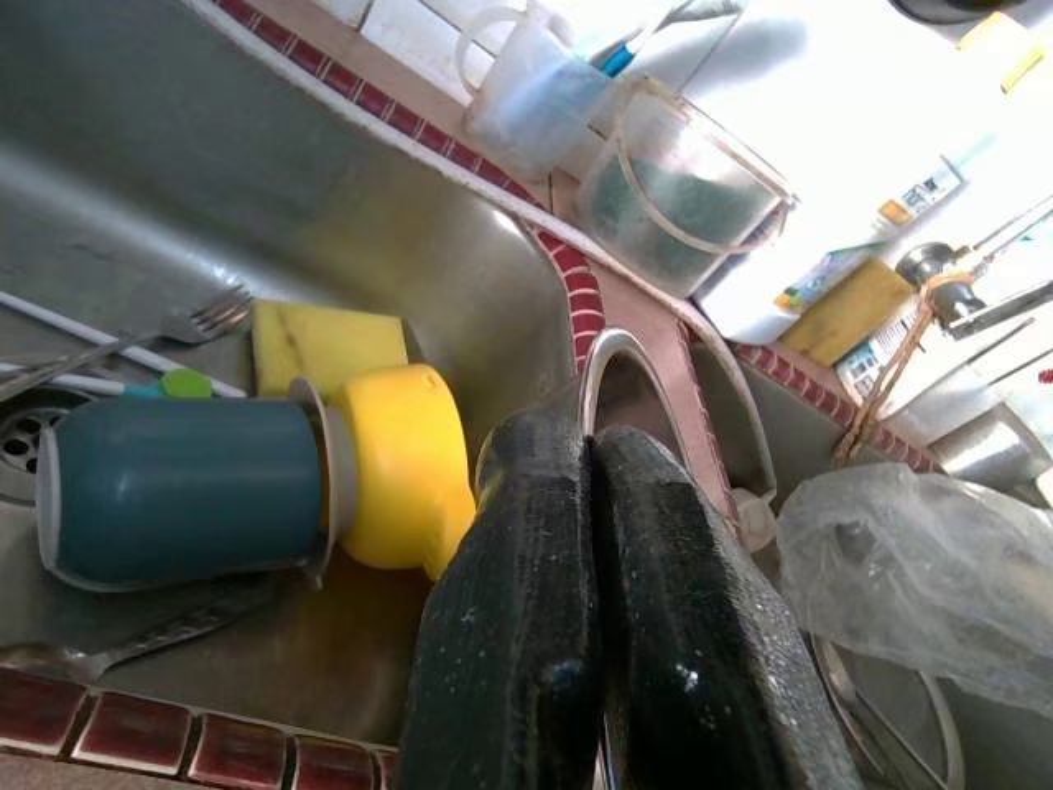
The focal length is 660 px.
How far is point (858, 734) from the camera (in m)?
0.489
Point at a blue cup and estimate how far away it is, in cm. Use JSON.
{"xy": [183, 489], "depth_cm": 25.6}
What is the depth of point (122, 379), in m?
0.345
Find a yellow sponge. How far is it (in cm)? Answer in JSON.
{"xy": [321, 344], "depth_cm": 39.8}
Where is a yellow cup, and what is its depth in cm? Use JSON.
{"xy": [405, 461], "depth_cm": 30.0}
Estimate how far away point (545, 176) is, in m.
0.417
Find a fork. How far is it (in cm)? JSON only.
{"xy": [132, 338], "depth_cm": 35.8}
